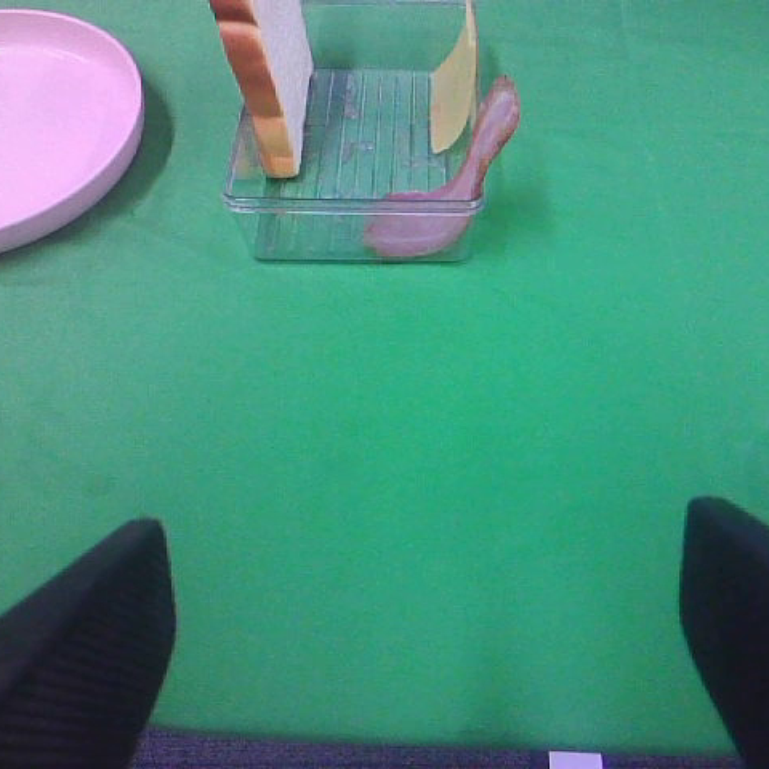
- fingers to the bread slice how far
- Approx. 0.349 m.
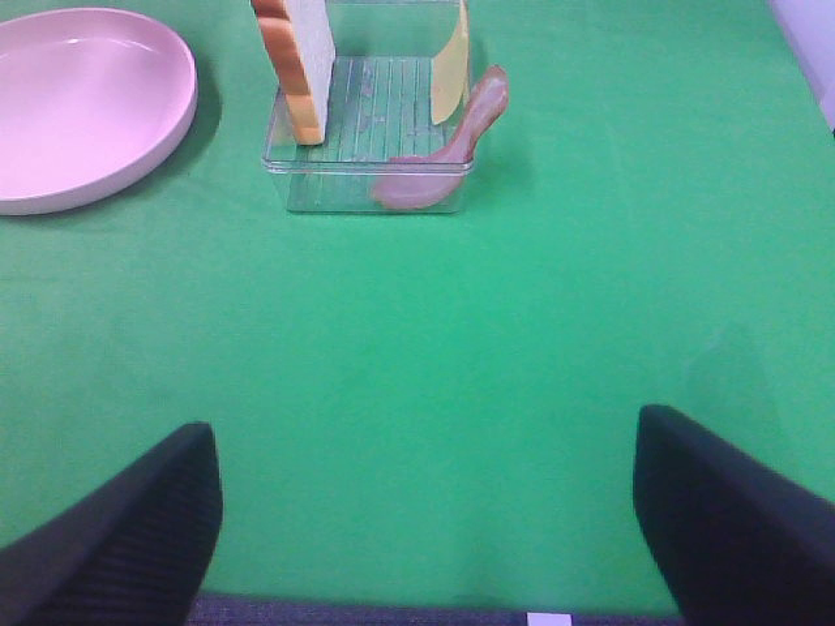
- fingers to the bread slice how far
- Approx. 0.347 m.
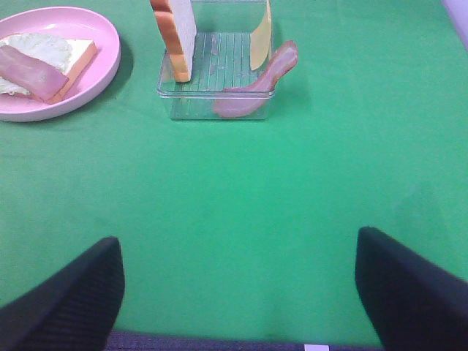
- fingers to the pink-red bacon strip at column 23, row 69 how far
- Approx. 0.427 m.
